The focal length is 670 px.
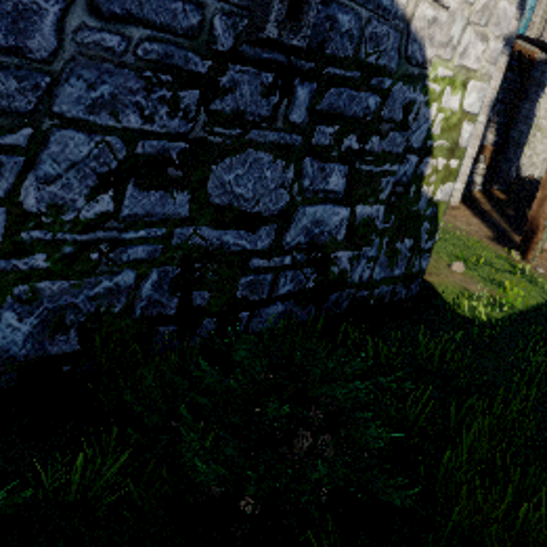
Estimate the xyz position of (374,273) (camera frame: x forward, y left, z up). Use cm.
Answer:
(969, -149, 2)

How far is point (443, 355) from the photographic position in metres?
9.00

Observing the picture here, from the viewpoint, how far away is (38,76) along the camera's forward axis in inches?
204

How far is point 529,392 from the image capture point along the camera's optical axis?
8.06m

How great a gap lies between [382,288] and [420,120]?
263 centimetres

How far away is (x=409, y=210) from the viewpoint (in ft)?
31.6

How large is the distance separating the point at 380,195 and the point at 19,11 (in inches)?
205

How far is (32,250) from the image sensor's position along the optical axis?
19.2ft

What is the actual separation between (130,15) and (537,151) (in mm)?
25119

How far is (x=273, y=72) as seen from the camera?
6.64 m

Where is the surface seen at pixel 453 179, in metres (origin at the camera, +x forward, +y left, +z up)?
(10.16, -2.84, 1.48)

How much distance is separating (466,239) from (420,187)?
20.8ft

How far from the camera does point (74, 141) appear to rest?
222 inches

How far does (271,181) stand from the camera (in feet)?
24.1

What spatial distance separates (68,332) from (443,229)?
11.0 m

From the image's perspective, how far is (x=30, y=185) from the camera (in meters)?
5.58

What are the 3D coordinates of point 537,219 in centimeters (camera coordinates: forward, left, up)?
(1496, -624, 125)

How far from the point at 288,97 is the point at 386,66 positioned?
161 cm
